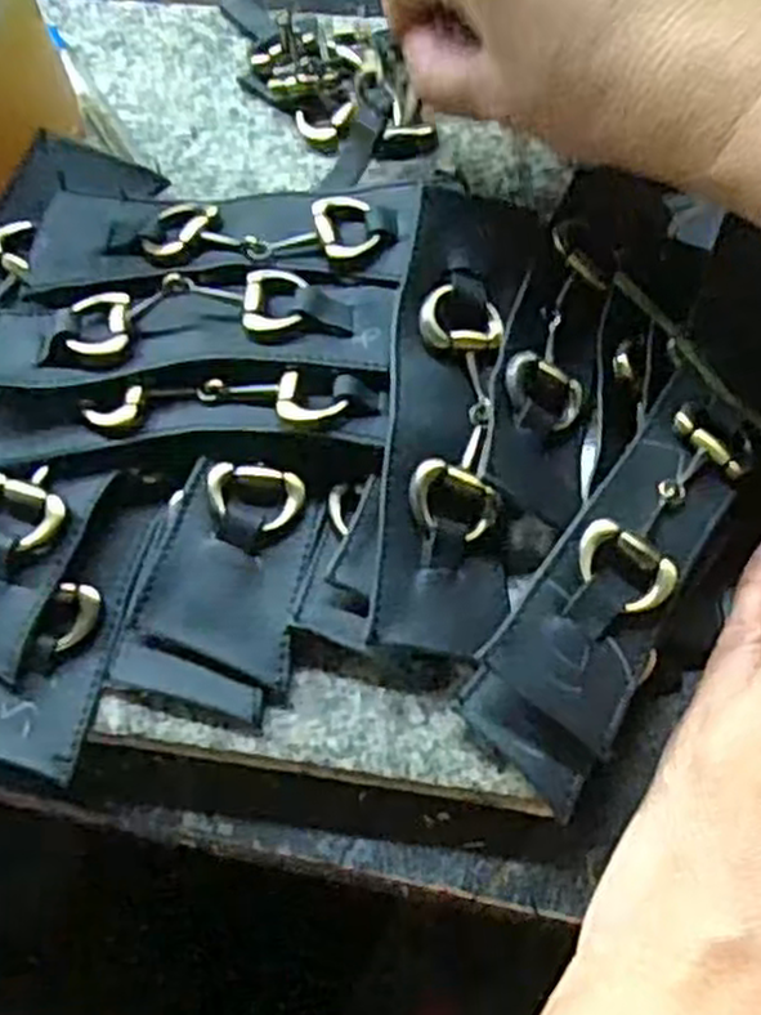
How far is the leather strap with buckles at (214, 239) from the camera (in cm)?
29.4
